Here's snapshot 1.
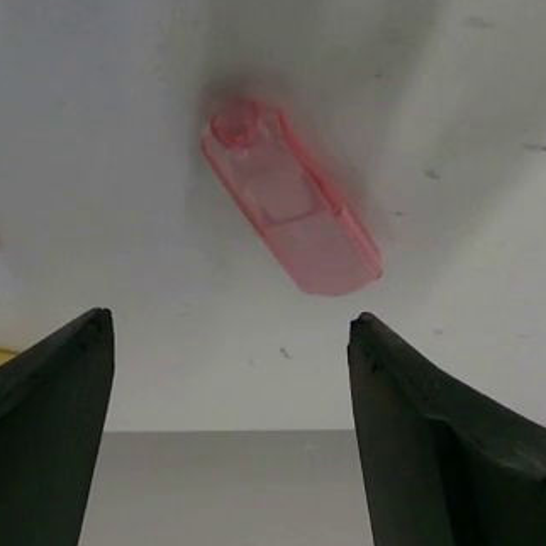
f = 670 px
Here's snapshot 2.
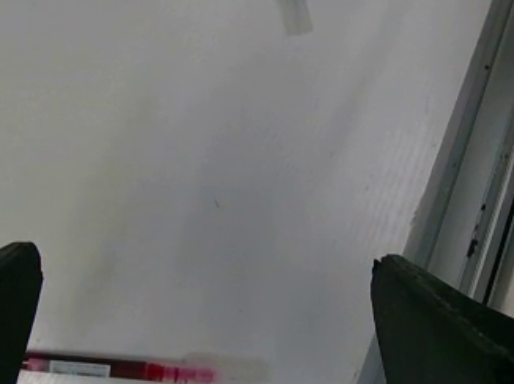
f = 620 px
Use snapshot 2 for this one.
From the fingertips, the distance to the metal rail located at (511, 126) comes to 12.2 inches.
